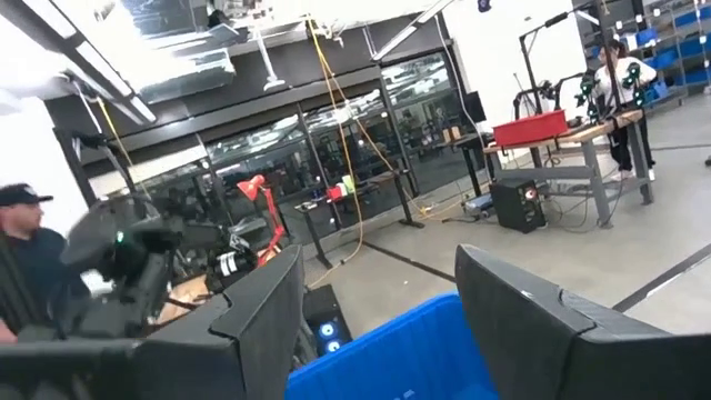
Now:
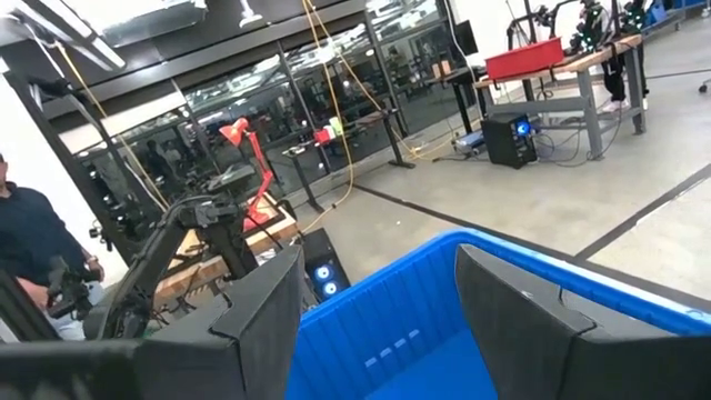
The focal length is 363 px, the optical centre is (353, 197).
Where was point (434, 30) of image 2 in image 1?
[447, 97]
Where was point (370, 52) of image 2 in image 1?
[384, 115]
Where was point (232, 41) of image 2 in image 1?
[256, 101]
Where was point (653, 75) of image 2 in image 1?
[659, 147]
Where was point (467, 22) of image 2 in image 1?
[475, 93]
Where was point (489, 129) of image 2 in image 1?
[497, 193]
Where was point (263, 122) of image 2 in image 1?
[279, 176]
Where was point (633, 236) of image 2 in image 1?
[644, 308]
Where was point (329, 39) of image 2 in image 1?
[346, 102]
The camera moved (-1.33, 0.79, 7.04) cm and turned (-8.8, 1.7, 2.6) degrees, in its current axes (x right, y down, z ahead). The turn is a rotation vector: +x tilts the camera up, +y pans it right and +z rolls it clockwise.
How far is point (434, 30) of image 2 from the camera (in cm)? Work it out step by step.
Match in image 1: (447, 97)
Lens distortion: small
With the camera's turn undone = (447, 97) rotated by (8.8, -1.7, -2.6) degrees = (434, 31)
Parallax in y = 31 - 30 = 1 px, too small to triangulate
Depth ≈ 543.7 cm
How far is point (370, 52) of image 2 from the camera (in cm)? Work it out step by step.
Match in image 1: (384, 115)
Lens distortion: small
With the camera's turn undone = (384, 115) rotated by (8.8, -1.7, -2.6) degrees = (369, 53)
Parallax in x = 369 - 370 = -1 px, too small to triangulate
Depth ≈ 529.8 cm
